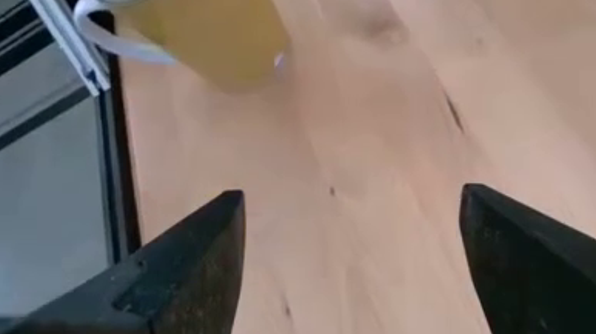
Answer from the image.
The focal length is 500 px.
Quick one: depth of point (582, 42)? 28.1 cm.
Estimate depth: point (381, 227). 29.1 cm.
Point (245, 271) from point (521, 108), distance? 19.2 cm.
